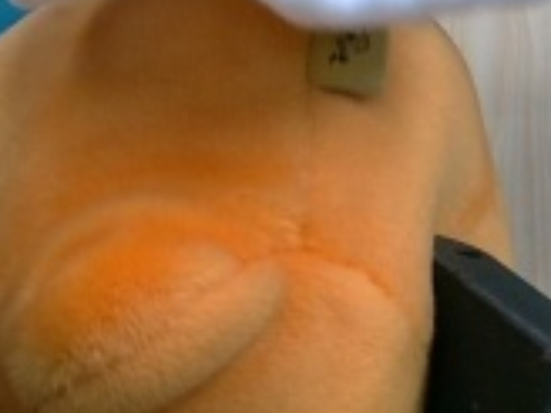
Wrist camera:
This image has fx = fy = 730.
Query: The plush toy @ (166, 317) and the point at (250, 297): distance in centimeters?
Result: Around 0.8 centimeters.
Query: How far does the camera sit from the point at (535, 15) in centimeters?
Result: Around 38.3 centimeters.
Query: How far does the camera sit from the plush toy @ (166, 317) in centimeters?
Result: Around 6.5 centimeters.
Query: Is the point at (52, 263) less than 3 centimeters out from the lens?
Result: Nope.
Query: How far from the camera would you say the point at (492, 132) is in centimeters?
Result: Around 30.1 centimeters.
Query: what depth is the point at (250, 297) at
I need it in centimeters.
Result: Around 6.9 centimeters.
